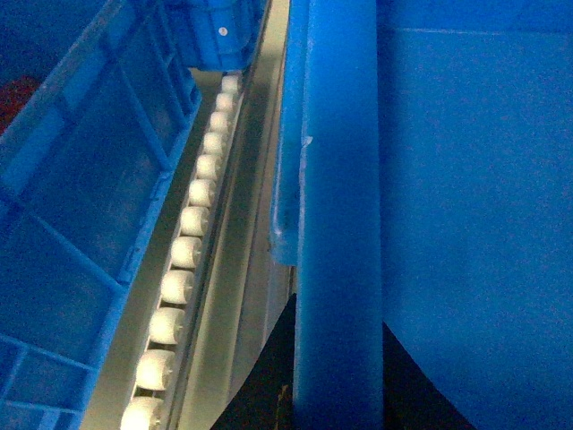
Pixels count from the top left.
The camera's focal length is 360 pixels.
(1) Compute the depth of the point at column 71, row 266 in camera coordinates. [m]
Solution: 0.249 meters
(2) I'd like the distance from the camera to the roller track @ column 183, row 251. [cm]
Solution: 34.5 centimeters
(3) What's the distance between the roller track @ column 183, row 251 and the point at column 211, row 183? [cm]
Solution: 8.6 centimeters
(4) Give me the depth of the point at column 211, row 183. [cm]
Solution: 39.2 centimeters
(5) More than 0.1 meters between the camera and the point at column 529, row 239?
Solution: yes
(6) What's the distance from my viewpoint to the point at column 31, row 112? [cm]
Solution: 20.6 centimeters
